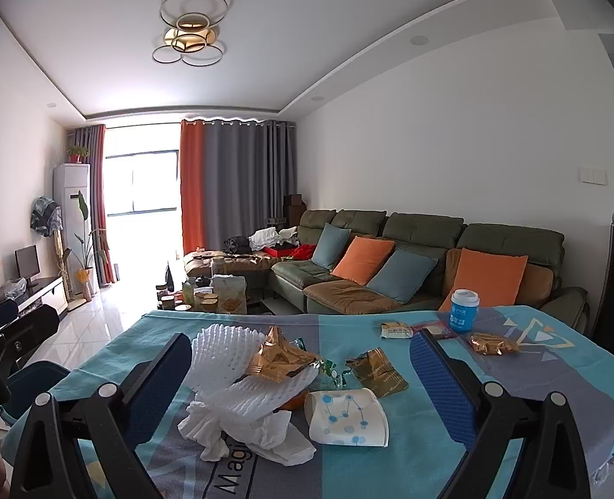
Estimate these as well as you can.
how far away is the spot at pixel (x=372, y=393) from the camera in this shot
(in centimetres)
26 centimeters.
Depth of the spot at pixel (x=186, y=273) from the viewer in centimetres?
230 centimeters.
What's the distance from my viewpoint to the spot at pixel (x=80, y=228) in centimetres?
244 centimeters.
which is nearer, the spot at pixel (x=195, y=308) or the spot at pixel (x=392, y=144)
The spot at pixel (x=195, y=308).
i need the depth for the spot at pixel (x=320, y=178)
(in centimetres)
348 centimeters.
